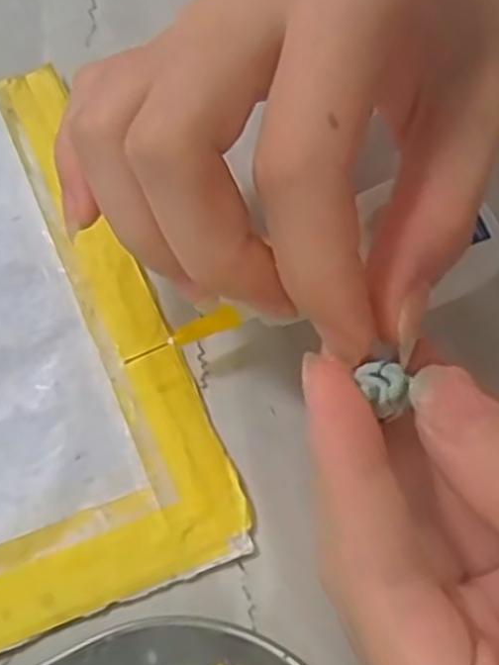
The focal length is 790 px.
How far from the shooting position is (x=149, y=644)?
0.537 feet

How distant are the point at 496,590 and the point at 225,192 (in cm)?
9.7

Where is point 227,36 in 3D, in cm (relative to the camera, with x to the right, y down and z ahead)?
(-0.5, -5.5, 14.6)

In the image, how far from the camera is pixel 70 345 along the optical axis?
202 mm

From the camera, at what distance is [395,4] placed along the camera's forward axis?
5.57 inches

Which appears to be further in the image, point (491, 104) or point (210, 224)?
point (491, 104)

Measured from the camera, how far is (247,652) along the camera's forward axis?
0.164m

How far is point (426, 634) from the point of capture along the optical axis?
0.452 ft

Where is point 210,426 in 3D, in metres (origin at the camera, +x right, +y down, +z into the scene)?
(-0.011, 0.024, 0.200)

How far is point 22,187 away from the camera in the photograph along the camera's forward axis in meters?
0.216

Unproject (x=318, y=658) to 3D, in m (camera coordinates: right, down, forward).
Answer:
(0.015, 0.074, 0.183)

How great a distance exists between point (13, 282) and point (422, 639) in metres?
0.131

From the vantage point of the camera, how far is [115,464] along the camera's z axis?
19.1 cm

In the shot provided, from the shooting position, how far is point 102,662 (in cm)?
16.1

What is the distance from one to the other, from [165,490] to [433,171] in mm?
94

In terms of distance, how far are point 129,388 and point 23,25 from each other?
13.2 cm

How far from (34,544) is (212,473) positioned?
0.150 ft

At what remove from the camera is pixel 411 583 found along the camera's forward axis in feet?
0.461

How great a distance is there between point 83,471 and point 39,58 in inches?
5.32

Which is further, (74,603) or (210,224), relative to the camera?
(74,603)
